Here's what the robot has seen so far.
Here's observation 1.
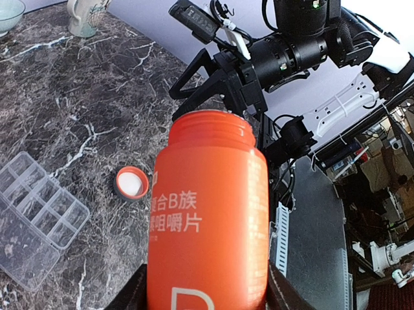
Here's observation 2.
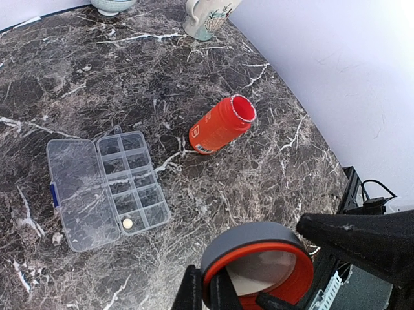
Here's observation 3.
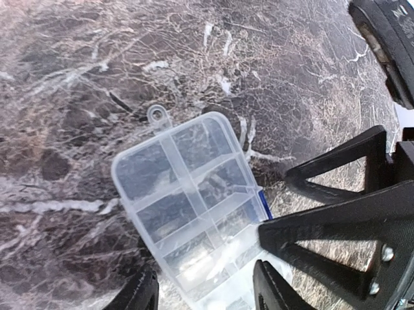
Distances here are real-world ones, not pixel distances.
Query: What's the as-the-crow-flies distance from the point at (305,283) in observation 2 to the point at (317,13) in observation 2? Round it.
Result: 63 cm
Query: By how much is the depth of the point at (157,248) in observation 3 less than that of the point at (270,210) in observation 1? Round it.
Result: 38 cm
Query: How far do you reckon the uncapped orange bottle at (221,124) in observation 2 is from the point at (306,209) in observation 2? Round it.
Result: 28 cm
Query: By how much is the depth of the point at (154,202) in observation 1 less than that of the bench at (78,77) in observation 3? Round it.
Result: 2 cm
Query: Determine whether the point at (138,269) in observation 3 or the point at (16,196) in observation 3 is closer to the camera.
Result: the point at (16,196) in observation 3
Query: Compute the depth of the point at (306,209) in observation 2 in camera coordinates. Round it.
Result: 42 cm
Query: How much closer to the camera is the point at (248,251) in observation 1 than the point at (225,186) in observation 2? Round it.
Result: 28 cm
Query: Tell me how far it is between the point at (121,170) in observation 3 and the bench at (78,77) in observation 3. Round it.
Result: 6 cm
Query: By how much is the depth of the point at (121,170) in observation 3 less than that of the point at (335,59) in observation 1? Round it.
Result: 11 cm
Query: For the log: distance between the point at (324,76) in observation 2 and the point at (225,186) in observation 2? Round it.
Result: 45 cm
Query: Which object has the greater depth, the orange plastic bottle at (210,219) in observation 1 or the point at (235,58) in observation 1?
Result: the point at (235,58) in observation 1
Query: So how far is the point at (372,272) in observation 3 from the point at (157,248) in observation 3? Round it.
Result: 11 cm
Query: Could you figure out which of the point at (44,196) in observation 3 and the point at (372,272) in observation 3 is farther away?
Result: the point at (44,196) in observation 3
